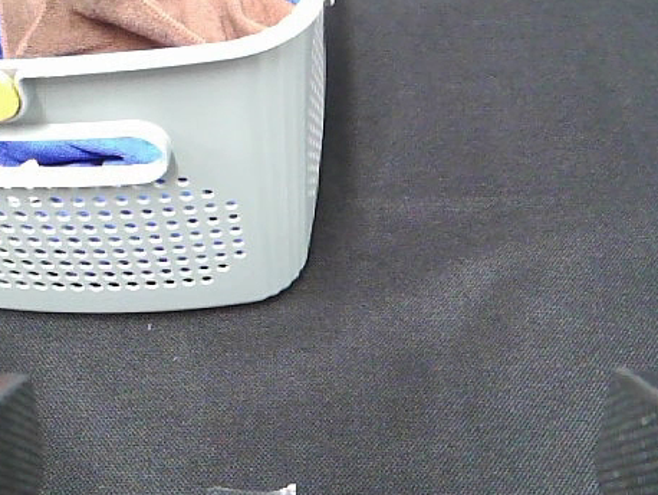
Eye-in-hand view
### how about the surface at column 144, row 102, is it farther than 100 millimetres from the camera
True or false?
true

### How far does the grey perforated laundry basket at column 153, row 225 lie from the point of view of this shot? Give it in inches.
13.9

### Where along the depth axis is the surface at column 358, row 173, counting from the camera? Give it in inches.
19.8

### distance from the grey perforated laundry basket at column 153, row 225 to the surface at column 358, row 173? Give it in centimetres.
18.9

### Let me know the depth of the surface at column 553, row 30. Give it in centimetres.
60.7

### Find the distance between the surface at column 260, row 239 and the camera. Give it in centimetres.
38.1

